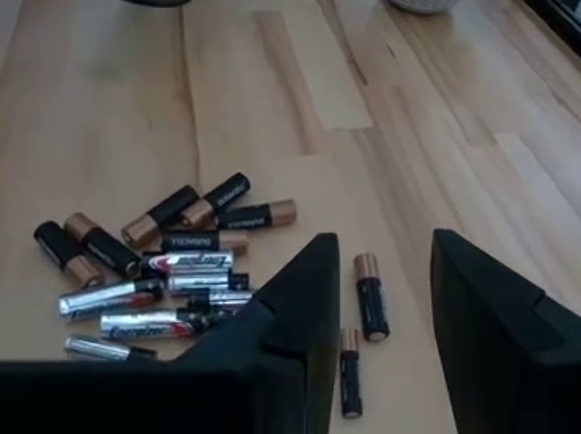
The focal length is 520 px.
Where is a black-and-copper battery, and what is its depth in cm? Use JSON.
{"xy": [140, 230], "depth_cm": 29.2}
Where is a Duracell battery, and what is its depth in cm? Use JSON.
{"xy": [60, 246], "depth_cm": 27.5}
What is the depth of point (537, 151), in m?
0.40
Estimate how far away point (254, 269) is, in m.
0.29
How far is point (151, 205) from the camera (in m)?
0.32
